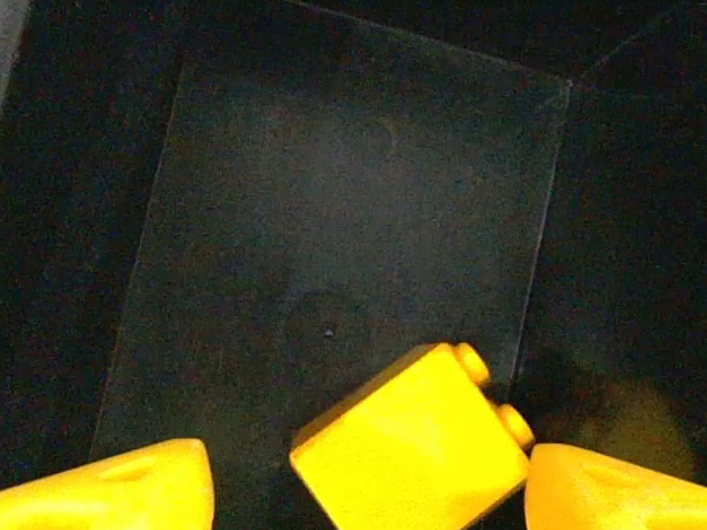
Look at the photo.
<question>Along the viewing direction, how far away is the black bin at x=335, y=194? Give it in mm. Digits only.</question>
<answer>155</answer>
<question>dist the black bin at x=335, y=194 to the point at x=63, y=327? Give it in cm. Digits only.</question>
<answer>7.0</answer>
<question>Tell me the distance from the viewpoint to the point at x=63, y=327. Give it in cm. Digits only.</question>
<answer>11.4</answer>
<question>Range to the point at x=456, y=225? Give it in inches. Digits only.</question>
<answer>6.2</answer>
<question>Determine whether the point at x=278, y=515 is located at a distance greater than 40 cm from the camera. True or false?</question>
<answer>false</answer>
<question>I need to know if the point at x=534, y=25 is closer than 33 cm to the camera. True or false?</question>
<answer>true</answer>
